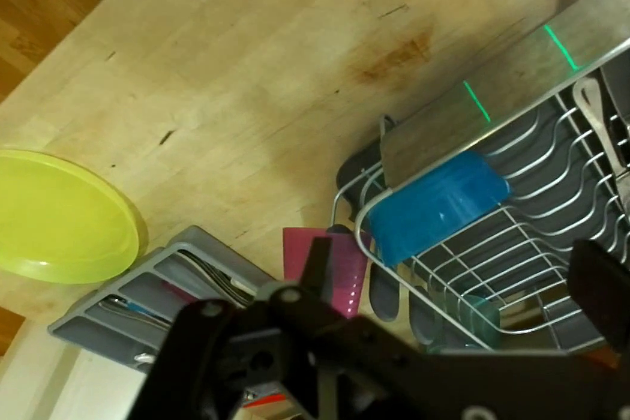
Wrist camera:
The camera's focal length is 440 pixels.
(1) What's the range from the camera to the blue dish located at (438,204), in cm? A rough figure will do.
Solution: Approximately 30 centimeters
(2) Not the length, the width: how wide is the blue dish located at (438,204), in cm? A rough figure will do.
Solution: Approximately 5 centimeters
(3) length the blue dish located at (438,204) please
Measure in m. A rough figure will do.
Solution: Approximately 0.10 meters
